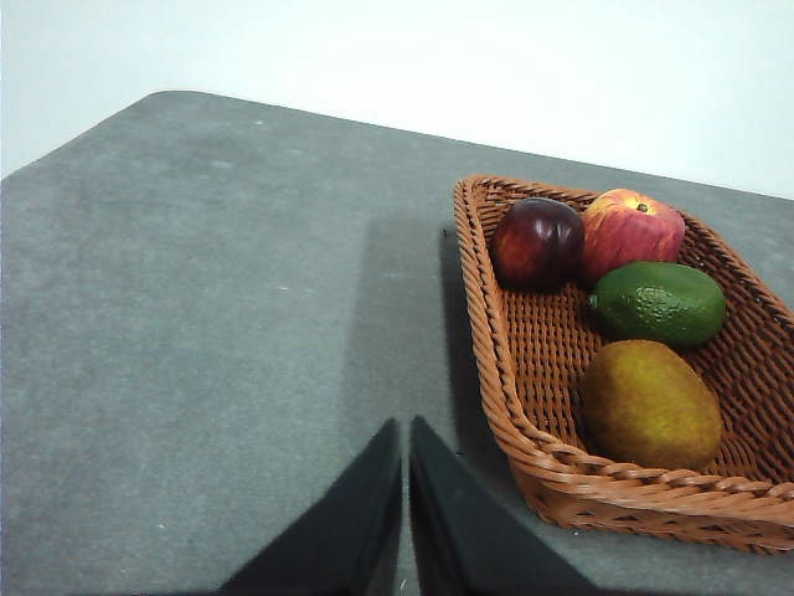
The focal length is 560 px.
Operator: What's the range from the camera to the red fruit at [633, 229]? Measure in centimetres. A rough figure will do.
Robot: about 38 centimetres
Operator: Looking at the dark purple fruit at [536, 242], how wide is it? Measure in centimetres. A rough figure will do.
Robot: about 6 centimetres
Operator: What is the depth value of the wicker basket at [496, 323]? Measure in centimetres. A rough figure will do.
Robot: about 27 centimetres
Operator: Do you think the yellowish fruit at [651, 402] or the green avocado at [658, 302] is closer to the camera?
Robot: the yellowish fruit
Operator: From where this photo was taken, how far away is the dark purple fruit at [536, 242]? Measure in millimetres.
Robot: about 372 millimetres
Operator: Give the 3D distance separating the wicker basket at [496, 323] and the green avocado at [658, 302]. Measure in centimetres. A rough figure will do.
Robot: about 13 centimetres
